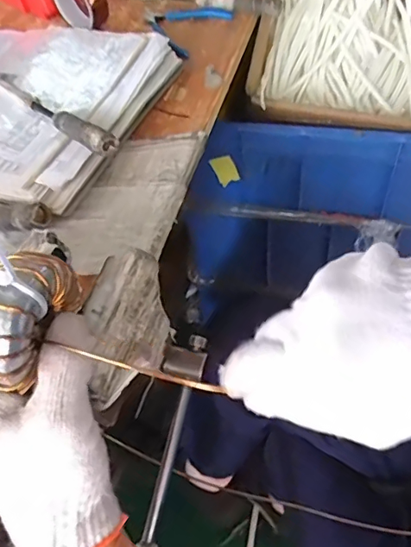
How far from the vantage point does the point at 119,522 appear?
0.30 meters

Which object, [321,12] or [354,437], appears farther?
[321,12]

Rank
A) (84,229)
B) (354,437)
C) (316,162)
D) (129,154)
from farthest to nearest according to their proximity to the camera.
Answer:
(316,162) > (129,154) > (84,229) > (354,437)

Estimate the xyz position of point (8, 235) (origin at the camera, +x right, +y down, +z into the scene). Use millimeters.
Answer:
(-204, -39, 533)

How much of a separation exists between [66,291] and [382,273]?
183mm

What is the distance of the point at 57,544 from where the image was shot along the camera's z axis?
0.27 metres

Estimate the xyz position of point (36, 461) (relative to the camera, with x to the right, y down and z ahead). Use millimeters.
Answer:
(-87, 97, 271)

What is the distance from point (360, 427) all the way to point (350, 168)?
1.909 feet

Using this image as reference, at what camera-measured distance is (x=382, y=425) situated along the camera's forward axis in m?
0.24

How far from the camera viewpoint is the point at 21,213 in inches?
20.26

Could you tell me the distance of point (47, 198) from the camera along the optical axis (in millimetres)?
538

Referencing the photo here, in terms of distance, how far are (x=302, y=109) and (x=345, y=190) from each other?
5.81 inches

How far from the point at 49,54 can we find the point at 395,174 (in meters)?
0.52

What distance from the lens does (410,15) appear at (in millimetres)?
828

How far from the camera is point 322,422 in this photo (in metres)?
0.26

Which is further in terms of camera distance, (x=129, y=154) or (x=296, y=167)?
(x=296, y=167)

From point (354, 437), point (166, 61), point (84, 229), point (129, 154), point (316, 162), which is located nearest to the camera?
point (354, 437)

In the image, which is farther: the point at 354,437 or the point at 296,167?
the point at 296,167

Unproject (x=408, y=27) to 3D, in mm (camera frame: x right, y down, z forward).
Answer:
(341, -414, 824)

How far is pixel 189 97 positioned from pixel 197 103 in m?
0.02

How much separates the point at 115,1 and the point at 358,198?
1.668 feet

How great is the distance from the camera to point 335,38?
2.670 feet

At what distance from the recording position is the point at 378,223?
0.82 m
